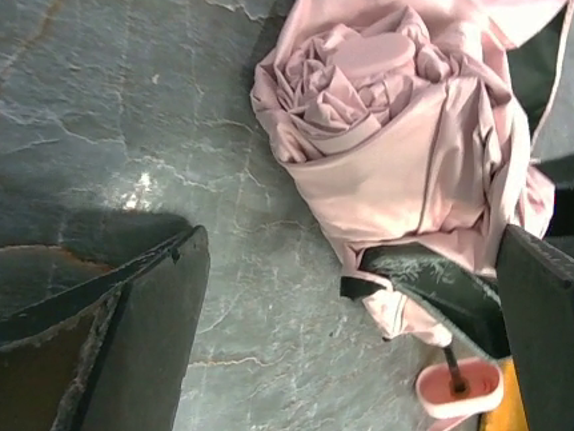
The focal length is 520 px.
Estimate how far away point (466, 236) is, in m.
0.159
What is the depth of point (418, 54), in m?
0.140
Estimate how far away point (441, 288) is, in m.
0.185
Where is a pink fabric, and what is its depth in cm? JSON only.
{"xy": [404, 144], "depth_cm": 13.8}
